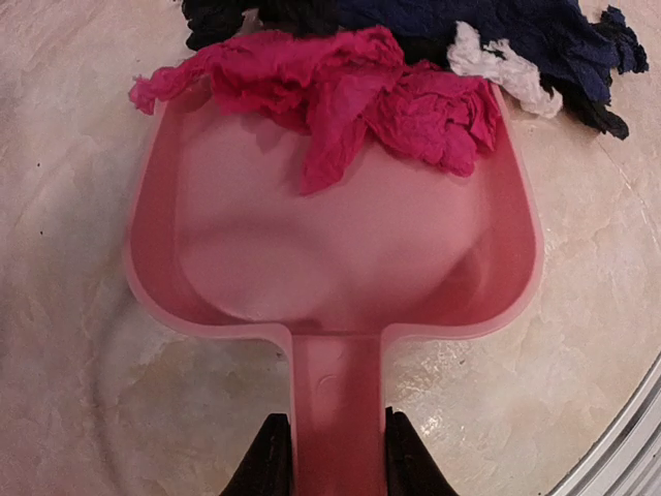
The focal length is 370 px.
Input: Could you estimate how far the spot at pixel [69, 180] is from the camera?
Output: 14.8 cm
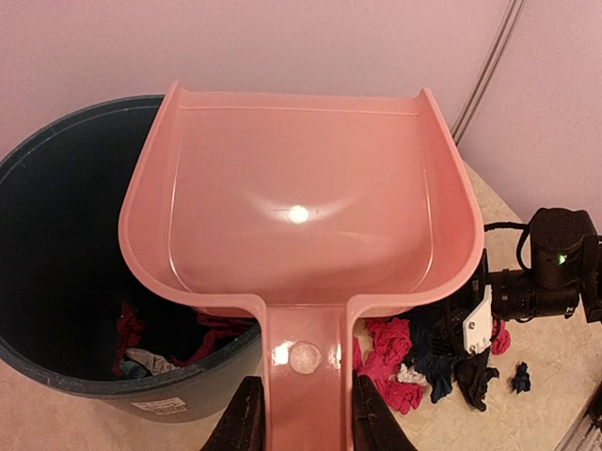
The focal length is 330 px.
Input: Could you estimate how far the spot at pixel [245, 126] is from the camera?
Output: 15.9 cm
